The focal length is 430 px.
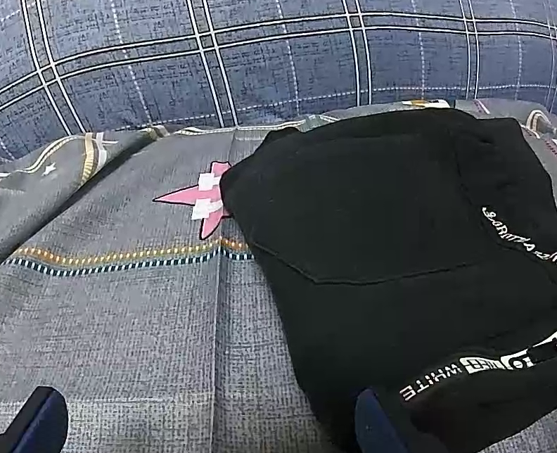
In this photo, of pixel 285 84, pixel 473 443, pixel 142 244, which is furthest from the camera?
pixel 285 84

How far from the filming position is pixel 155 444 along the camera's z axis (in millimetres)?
146

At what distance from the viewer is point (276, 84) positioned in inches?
16.89

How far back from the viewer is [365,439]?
0.335 ft

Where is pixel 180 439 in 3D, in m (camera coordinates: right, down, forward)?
(-0.036, 0.081, 0.148)

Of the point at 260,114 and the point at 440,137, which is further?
the point at 260,114

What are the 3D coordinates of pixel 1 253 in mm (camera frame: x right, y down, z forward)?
(-165, 13, 221)

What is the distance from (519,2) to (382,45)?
0.758 ft

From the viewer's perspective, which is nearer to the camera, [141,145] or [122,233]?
[122,233]

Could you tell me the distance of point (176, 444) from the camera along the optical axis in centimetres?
14.6

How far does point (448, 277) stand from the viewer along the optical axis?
0.160 metres

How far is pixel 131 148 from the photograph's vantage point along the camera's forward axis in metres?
0.352

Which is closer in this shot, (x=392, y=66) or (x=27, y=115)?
(x=27, y=115)

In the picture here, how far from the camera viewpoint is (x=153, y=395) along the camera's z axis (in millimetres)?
163

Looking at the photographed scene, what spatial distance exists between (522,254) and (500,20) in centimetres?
42.0

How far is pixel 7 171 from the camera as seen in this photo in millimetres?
347

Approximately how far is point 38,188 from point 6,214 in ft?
0.122

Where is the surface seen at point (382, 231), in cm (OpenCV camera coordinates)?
(4.3, 0.1, 17.5)

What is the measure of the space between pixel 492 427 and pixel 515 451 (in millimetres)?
29

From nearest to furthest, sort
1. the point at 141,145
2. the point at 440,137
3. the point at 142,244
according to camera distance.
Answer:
the point at 440,137, the point at 142,244, the point at 141,145

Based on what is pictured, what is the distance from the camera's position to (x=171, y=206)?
0.274 m

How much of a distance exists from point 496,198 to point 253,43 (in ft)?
0.926

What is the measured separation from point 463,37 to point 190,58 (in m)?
0.318
